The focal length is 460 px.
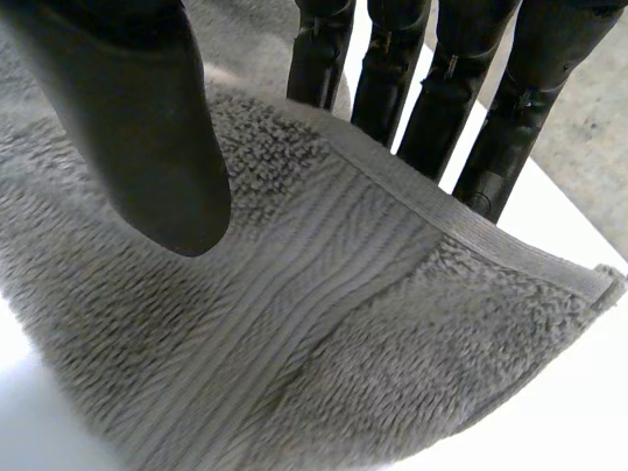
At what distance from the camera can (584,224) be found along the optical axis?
0.549m

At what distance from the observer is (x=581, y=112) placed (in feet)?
1.788

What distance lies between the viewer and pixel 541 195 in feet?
1.750

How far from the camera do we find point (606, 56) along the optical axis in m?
0.517

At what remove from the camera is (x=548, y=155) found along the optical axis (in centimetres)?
58.1

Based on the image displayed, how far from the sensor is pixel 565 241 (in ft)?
1.611

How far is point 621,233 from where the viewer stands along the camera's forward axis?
21.58 inches
